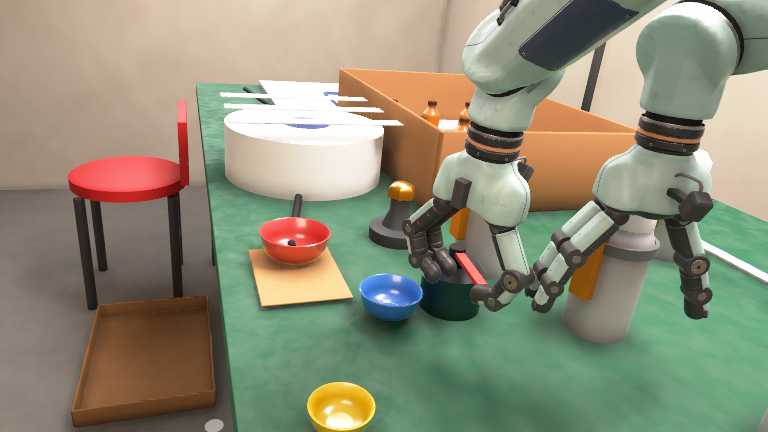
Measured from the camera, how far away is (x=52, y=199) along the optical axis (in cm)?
288.3

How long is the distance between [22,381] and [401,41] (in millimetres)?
2611

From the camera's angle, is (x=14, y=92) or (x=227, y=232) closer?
(x=227, y=232)

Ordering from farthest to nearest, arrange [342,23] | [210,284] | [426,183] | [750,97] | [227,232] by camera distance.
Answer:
[342,23] → [210,284] → [750,97] → [426,183] → [227,232]

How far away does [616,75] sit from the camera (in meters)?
2.038

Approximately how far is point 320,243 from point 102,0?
2.598 metres

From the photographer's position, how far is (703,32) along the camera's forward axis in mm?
464

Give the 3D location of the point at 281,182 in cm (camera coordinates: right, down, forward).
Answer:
(-21.0, -6.9, 110.0)

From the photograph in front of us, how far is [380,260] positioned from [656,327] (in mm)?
431

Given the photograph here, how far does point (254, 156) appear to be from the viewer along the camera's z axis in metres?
1.098

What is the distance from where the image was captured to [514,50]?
46.4 cm

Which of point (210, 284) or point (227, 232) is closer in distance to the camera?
point (227, 232)

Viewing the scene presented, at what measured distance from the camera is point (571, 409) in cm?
61.0

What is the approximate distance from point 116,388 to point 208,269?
0.780 m

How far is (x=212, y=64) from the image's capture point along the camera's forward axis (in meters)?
3.027

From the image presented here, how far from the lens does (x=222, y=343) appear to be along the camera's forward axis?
74.67 inches

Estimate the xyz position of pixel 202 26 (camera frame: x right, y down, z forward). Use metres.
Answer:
(-0.990, -1.034, 2.935)

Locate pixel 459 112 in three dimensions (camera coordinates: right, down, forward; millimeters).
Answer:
(265, -363, 1888)

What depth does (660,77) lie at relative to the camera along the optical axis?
0.509m

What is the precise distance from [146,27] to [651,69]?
2.908 metres

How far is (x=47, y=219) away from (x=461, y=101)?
6.979ft

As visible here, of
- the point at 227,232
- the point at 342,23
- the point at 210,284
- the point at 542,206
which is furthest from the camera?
the point at 342,23

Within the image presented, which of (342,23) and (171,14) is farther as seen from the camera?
(342,23)
